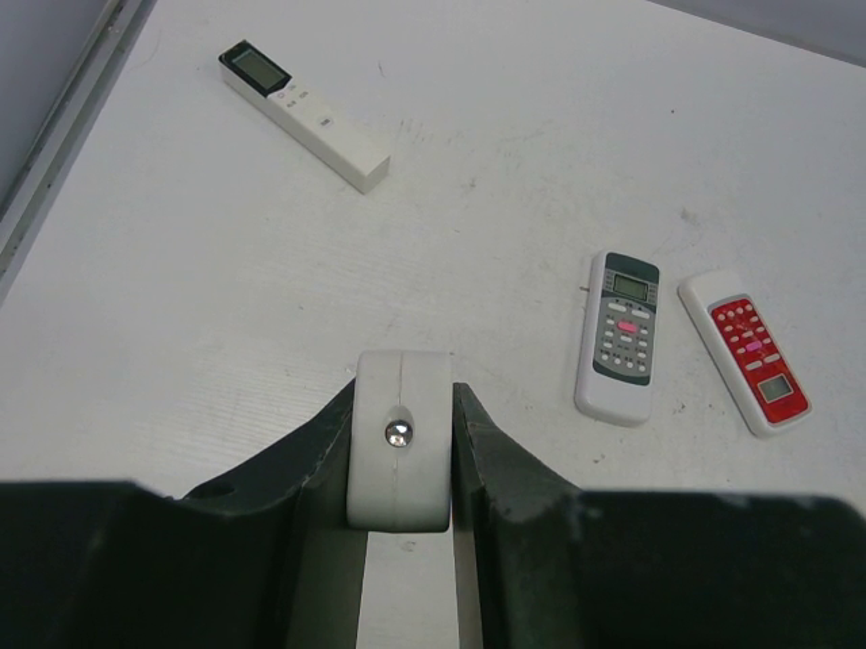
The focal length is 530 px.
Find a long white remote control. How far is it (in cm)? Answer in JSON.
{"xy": [338, 141], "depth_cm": 39.4}
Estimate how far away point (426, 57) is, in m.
0.470
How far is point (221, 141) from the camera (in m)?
0.406
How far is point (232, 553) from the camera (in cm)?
4.9
